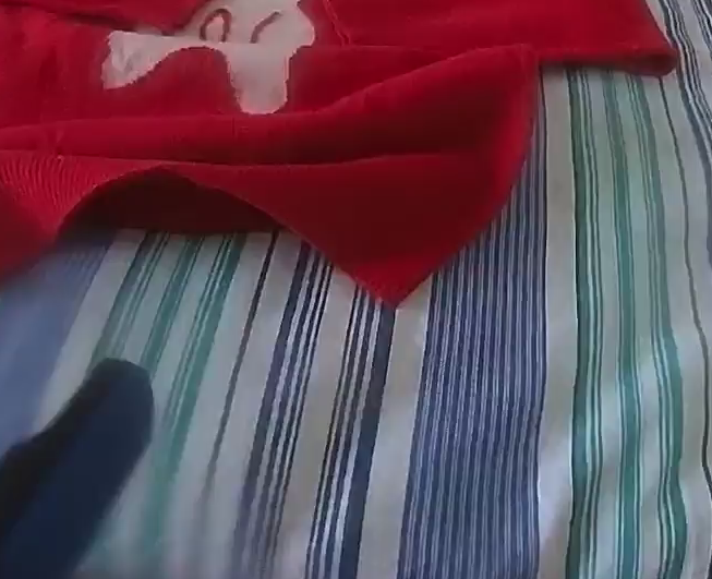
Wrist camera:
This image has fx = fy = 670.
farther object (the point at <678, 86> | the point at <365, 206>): The point at <678, 86>
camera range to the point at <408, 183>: 0.325 m
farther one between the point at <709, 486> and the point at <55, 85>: The point at <55, 85>
